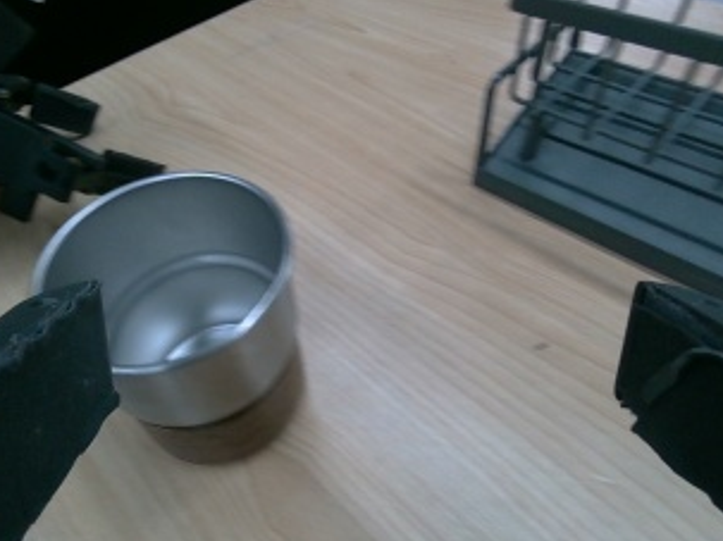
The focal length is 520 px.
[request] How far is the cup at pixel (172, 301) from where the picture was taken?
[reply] Around 203 mm.
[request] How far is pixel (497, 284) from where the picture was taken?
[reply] Around 245 mm.
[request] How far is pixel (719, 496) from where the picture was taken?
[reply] Around 72 mm.
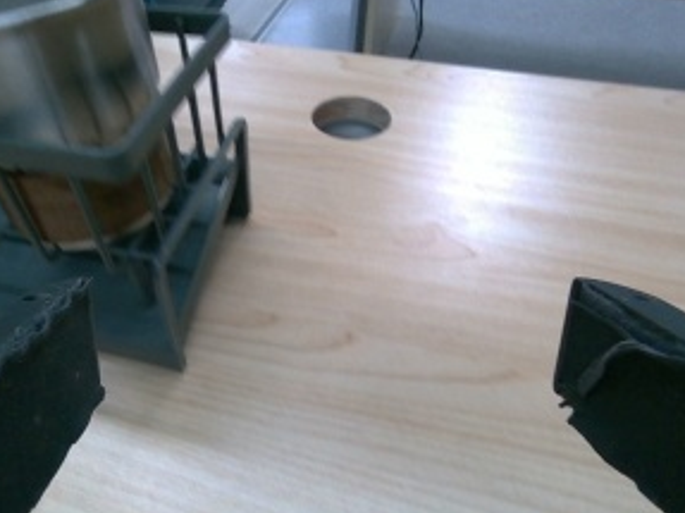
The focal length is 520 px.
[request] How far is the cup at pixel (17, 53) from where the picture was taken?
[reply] Around 123 mm.
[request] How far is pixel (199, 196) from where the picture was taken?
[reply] Around 187 mm.
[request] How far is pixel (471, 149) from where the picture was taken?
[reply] Around 313 mm.
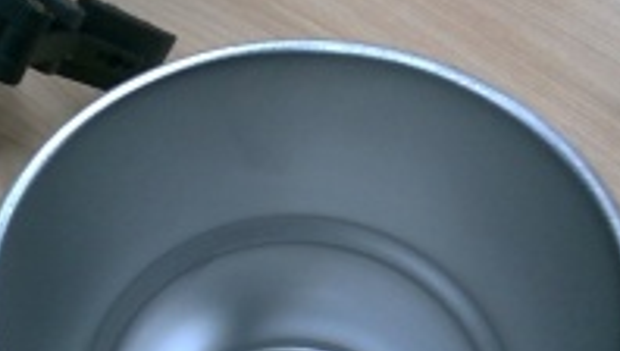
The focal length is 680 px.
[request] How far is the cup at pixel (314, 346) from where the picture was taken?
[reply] Around 133 mm.
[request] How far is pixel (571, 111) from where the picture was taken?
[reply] Around 223 mm.
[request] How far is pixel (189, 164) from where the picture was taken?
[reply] Around 102 mm.
